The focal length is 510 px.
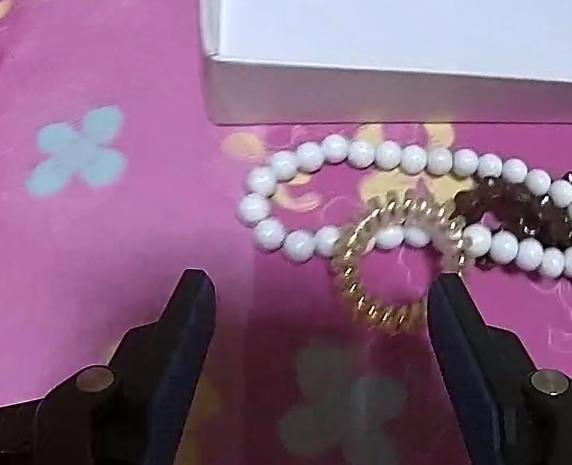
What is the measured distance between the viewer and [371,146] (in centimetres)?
17.0

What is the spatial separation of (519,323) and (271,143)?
10.4 cm

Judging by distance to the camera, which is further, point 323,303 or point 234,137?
point 234,137

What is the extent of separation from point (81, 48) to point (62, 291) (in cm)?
10.2

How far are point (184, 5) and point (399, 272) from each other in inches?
5.59

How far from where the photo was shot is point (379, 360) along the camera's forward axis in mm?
144

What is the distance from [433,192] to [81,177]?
0.397ft

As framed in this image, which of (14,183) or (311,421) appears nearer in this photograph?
(311,421)

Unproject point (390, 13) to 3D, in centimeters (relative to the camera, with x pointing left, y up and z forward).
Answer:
(-4.6, 9.6, 20.5)

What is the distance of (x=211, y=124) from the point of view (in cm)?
17.5

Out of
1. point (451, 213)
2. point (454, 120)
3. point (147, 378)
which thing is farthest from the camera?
point (454, 120)

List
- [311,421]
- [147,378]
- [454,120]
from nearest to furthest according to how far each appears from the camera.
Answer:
[147,378], [311,421], [454,120]

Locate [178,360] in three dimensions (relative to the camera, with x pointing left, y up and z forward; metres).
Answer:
(0.020, -0.024, 0.091)

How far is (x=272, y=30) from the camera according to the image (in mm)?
195

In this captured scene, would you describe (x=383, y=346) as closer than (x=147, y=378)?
No

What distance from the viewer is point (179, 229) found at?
6.19 inches

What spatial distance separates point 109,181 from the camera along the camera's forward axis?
0.162 meters

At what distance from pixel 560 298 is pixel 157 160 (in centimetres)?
14.6

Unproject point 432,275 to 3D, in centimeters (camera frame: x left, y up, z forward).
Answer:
(-4.6, -1.4, 15.7)

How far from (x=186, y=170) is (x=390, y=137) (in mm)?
73

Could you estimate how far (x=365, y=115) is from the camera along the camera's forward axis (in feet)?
0.571

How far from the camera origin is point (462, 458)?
13.3 cm

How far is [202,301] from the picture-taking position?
0.111 metres
